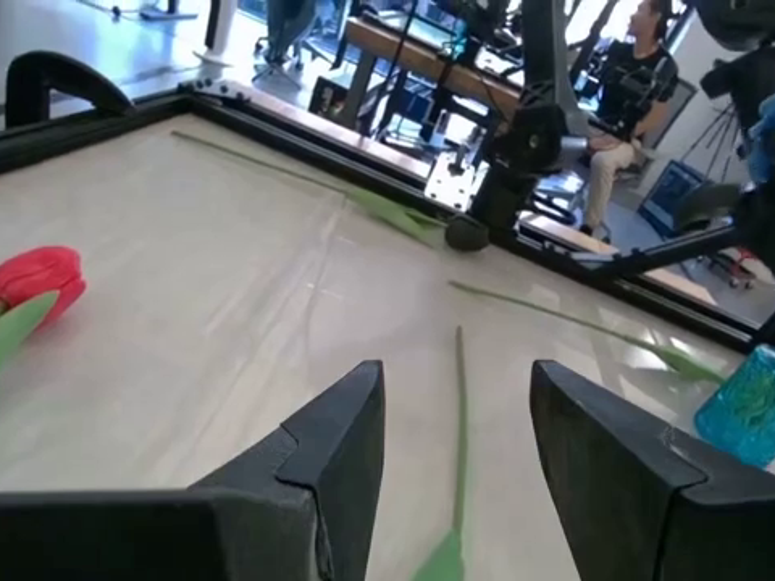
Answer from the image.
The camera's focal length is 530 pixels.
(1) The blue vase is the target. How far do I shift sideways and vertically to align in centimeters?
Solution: Right by 25.1 cm, then down by 15.0 cm.
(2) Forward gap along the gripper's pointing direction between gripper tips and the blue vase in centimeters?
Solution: 24.1 cm.
